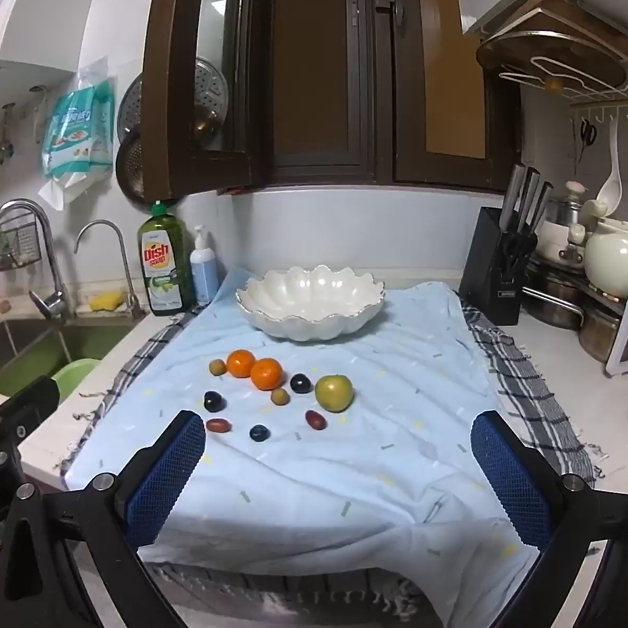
Is the green apple under 20 millimetres wide?
(1) Yes
(2) No
2
To end up at the knife block near (487, 287), should the light blue cloth near (387, 488) be nudged left or right?
(1) left
(2) right
2
Should the light blue cloth near (387, 488) go down or up in the frame in order to reach the knife block near (487, 287)?
(1) up
(2) down
1
From the camera's view, does the knife block near (487, 287) sit to the right or to the left of the white scalloped bowl near (300, 306)?
(1) left
(2) right
2
